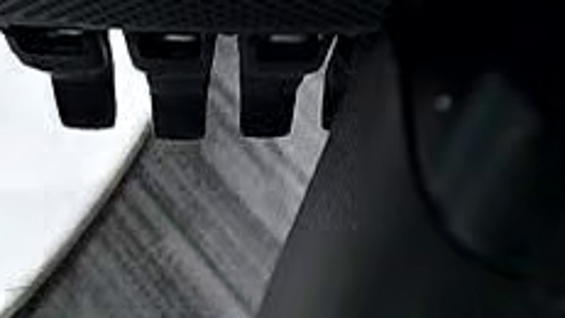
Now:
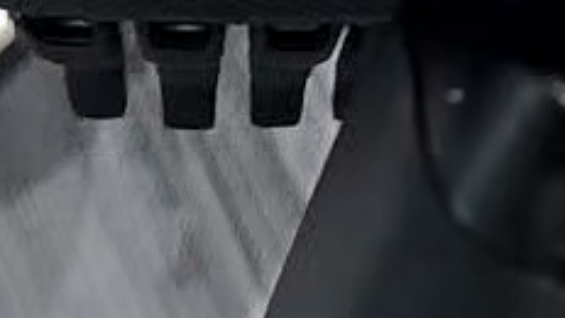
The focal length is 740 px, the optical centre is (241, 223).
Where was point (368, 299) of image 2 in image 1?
on the gripper
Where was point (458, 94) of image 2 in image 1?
on the gripper
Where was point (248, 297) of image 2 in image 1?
out of view
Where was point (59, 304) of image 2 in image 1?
out of view
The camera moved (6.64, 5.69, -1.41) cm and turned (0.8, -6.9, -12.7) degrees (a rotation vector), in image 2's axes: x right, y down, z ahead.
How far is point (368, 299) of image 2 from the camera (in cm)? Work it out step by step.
In image 1: it moves with the camera, so can't triangulate
Estimated depth ≈ 5.7 cm
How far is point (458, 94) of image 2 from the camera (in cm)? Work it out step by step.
In image 1: it moves with the camera, so can't triangulate
Estimated depth ≈ 4.8 cm
